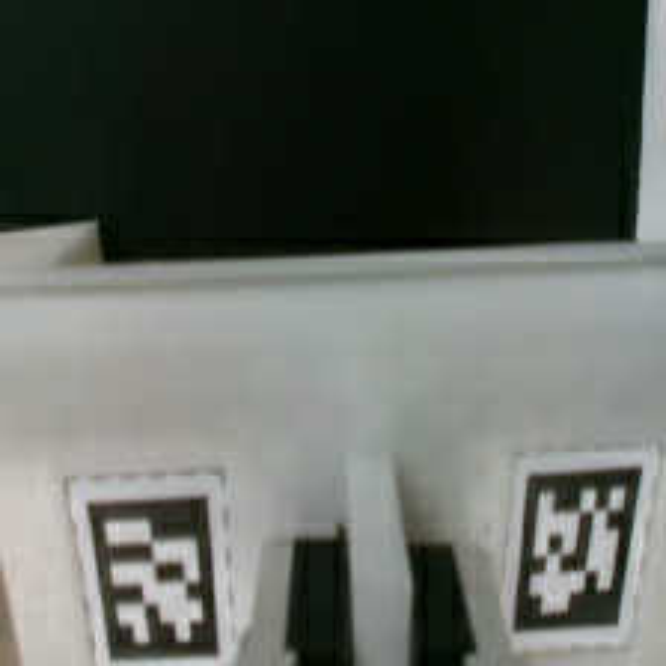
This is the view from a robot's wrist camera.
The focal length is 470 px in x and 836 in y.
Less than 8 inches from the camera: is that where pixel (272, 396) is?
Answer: Yes
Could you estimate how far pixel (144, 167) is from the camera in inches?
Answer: 5.2 inches
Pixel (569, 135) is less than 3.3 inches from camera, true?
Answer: No
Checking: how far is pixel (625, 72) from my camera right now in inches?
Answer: 5.7 inches
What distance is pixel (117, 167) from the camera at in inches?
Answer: 5.2 inches
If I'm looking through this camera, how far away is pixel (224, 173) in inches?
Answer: 5.3 inches
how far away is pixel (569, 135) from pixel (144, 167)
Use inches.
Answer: 5.0 inches
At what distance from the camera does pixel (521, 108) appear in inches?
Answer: 5.6 inches
